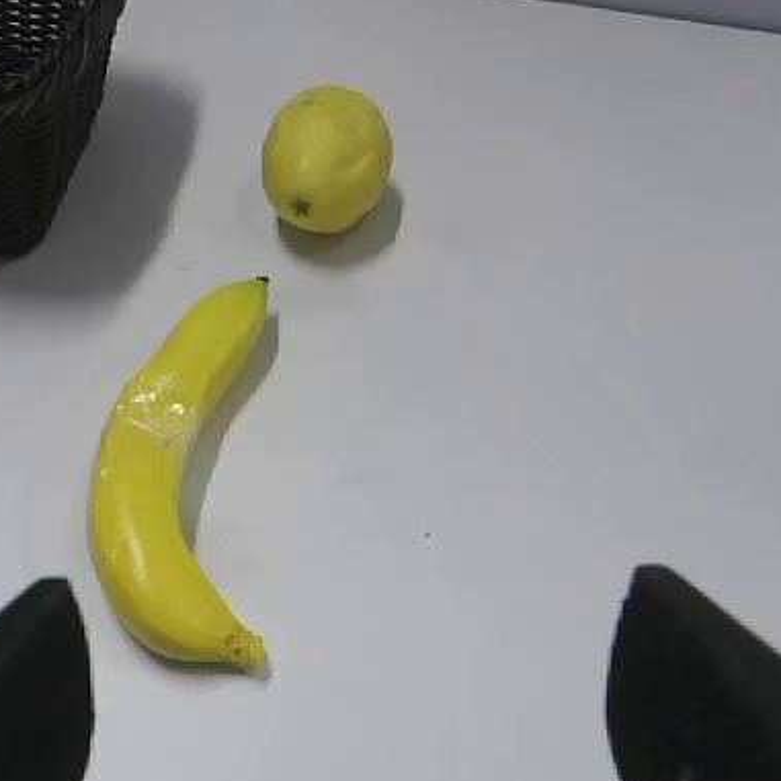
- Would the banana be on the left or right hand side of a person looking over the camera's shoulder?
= left
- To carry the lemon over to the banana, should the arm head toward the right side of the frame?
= no
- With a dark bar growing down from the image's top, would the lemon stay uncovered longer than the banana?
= no
